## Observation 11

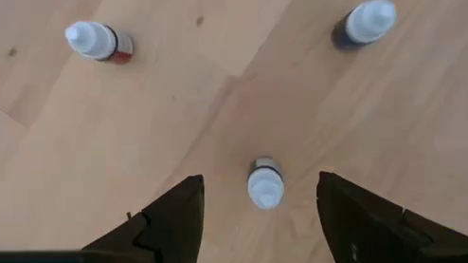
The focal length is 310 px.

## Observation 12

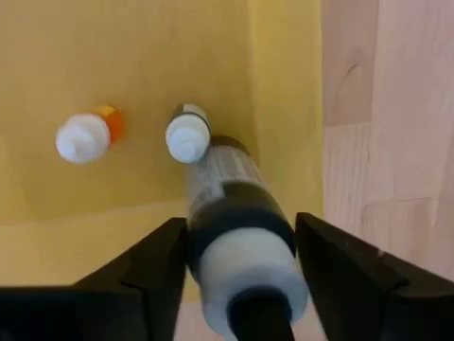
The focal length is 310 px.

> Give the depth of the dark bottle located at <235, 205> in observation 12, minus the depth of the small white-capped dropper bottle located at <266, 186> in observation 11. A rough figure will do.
-6 cm
